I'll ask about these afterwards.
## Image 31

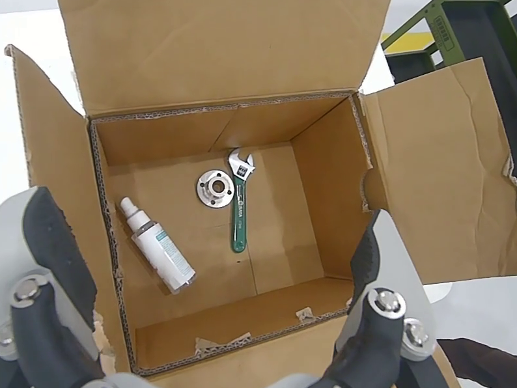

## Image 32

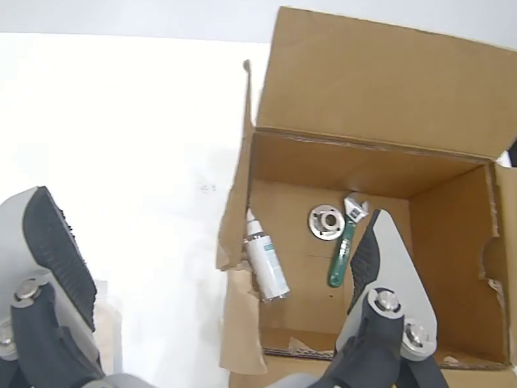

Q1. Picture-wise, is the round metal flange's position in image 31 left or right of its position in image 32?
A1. left

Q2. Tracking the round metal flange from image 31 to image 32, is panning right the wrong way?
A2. no

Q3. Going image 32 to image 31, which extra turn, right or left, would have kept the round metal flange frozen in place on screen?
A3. left

